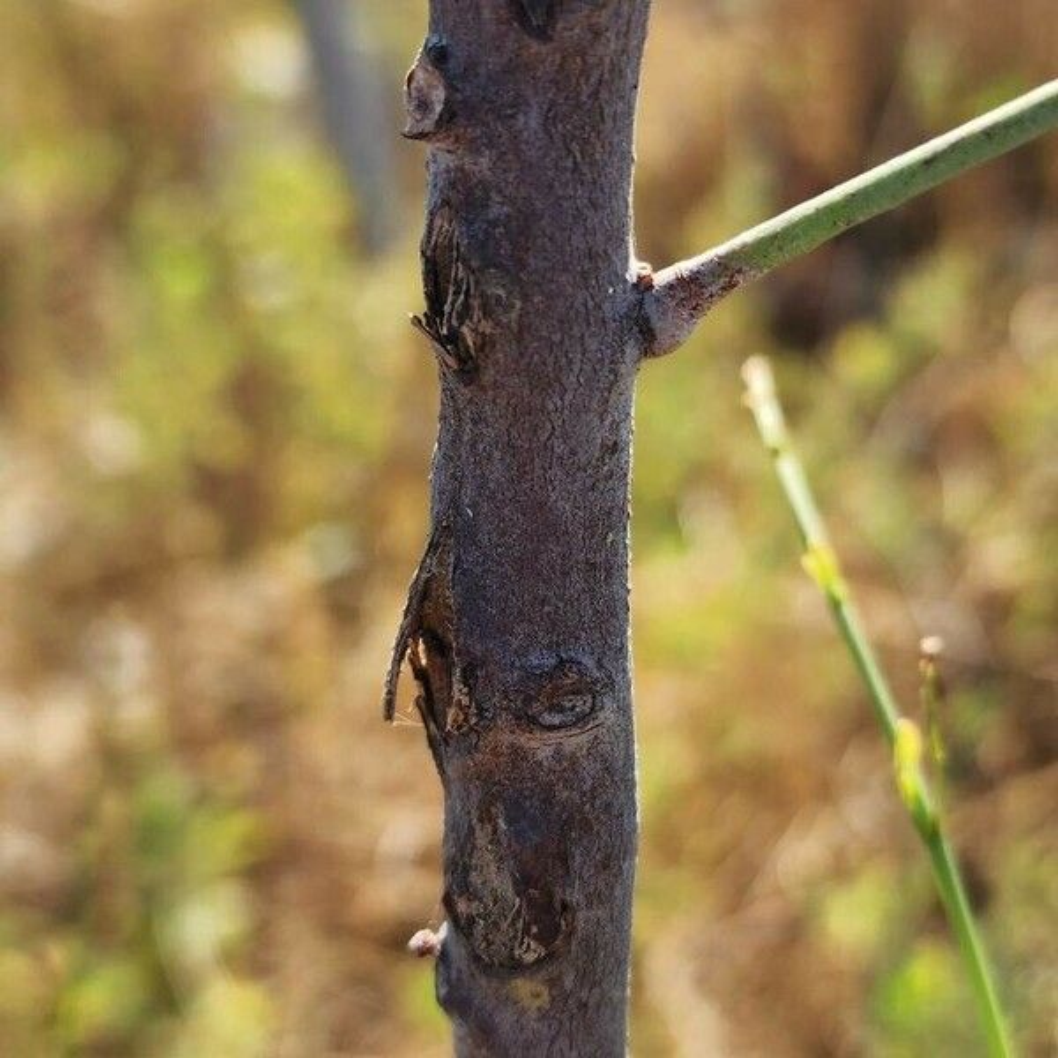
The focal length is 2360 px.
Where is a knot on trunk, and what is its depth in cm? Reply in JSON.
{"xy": [427, 92], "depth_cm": 26.7}
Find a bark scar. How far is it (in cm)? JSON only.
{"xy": [432, 649], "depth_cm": 30.4}
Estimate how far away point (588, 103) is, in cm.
27.1
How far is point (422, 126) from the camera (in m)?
0.267
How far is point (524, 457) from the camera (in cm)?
28.4
